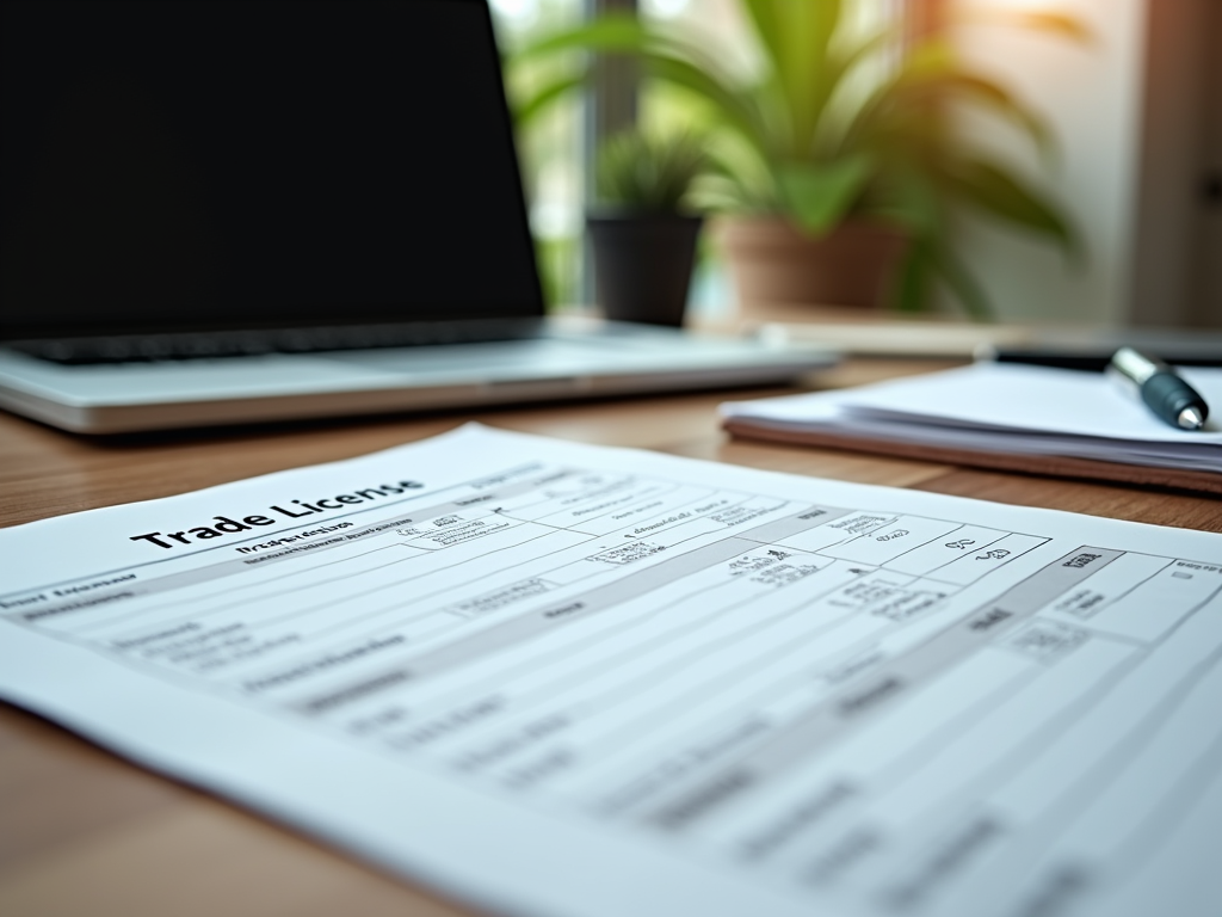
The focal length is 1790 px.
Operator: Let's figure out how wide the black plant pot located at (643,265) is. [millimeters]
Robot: Around 65 mm
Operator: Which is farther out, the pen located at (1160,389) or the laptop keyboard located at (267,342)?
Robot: The laptop keyboard
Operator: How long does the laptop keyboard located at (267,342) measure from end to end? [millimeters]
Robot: Around 263 mm
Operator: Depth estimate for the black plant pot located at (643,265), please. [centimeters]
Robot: Around 106.0 cm
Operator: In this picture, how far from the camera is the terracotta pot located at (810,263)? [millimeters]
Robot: Around 1509 mm
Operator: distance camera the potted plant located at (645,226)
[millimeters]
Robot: Around 1049 mm
